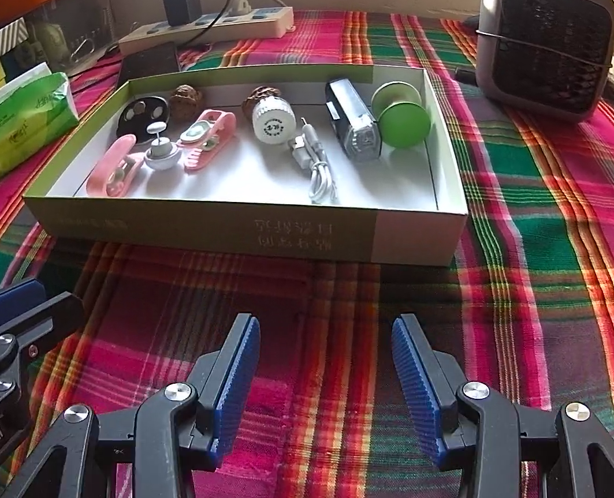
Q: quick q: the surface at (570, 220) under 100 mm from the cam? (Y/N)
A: N
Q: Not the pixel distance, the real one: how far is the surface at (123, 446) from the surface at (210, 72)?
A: 254 mm
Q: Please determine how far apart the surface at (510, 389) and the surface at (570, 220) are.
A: 114 mm
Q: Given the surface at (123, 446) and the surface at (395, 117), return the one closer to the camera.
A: the surface at (123, 446)
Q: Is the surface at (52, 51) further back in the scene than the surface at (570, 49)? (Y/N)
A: Y
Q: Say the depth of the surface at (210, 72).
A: 241 mm
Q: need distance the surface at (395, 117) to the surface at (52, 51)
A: 562 mm
